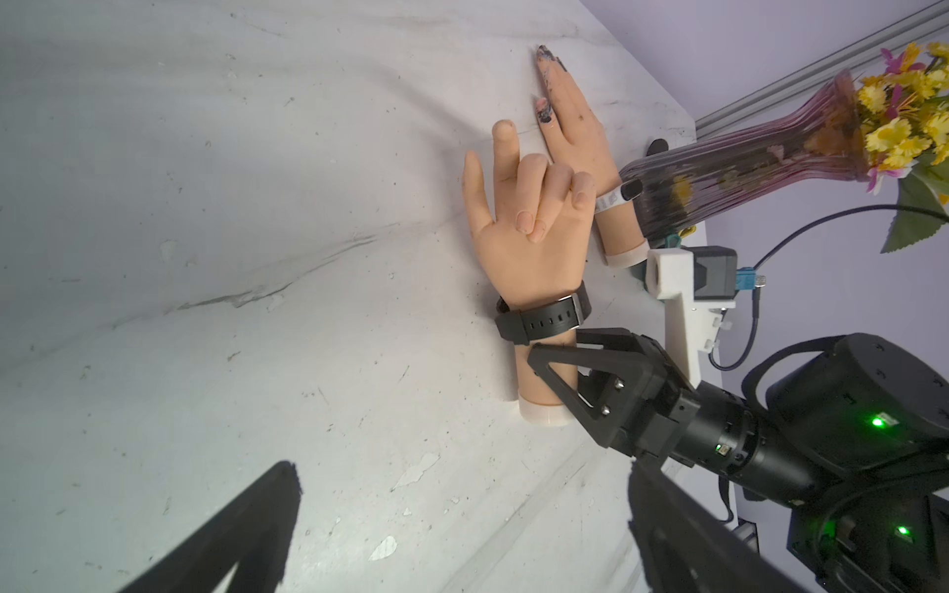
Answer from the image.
1. How far ahead of your fingertips is the watch at (539, 320), counting only the way the gripper faces? Reply in plain English.
5.9 inches or so.
2. Please report the left/right offset of the watch at (539, 320) from the gripper. Reply in plain English.
About 2.1 inches right, I think.
